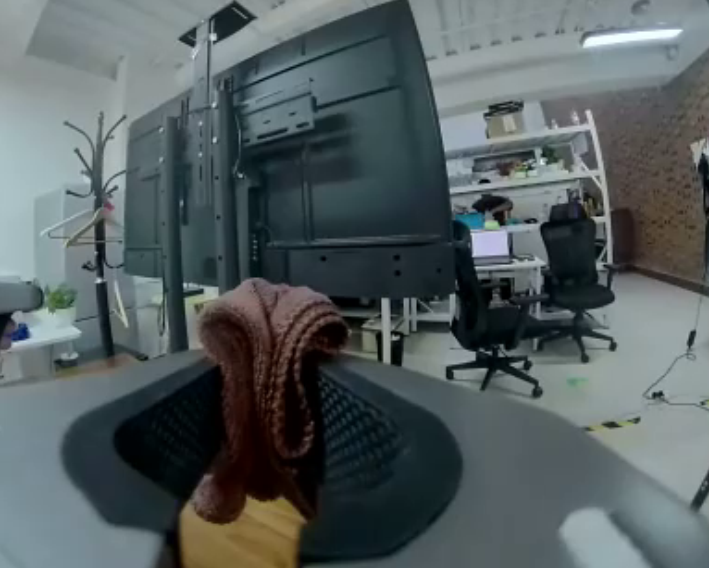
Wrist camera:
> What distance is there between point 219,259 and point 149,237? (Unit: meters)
I'd say 0.518 m.
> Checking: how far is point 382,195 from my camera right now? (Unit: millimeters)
About 567 mm.
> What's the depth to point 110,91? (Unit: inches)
Depth: 61.6 in.
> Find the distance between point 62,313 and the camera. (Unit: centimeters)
I'd say 83.9 cm.
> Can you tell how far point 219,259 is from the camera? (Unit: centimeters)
Its depth is about 55.9 cm.
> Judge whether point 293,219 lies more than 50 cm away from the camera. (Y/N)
Y
